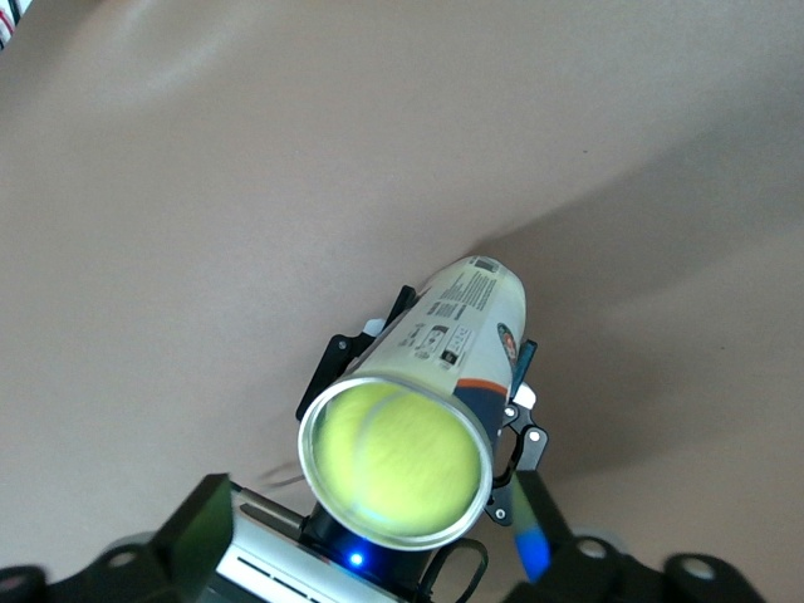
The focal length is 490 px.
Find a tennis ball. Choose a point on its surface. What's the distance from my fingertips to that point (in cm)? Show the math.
Where the fingertips would meet: pixel (373, 480), depth ≈ 16.4 cm
Tennis ball: pixel (397, 459), depth ≈ 17.7 cm
Forward = object depth - fingertip depth = 17.7 - 16.4 = 1.3 cm
Right of the fingertips ≈ 0.8 cm
Down from the fingertips ≈ -0.3 cm
Straight-line distance = sqrt(forward^2 + right^2 + down^2) = sqrt(1.3^2 + 0.8^2 + (-0.3)^2) = 1.6 cm
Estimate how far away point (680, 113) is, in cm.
29.0
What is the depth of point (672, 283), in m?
0.32
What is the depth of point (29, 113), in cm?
41.5
